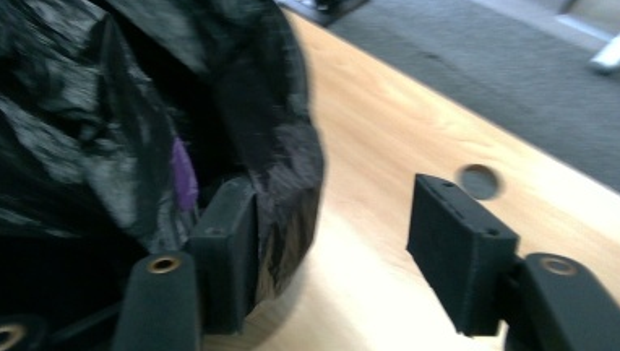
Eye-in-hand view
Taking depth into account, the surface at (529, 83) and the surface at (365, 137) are one hundred fourteen centimetres apart.
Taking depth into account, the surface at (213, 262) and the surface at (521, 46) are one hundred sixty-seven centimetres apart.
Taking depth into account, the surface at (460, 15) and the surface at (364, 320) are one hundred fifty-six centimetres apart.
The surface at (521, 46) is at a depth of one hundred forty centimetres.
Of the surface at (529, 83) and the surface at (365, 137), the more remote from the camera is the surface at (529, 83).
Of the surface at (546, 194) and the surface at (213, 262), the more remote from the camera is the surface at (546, 194).
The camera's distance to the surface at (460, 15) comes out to one hundred fifty-three centimetres.
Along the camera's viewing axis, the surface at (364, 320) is thirty-five centimetres out.
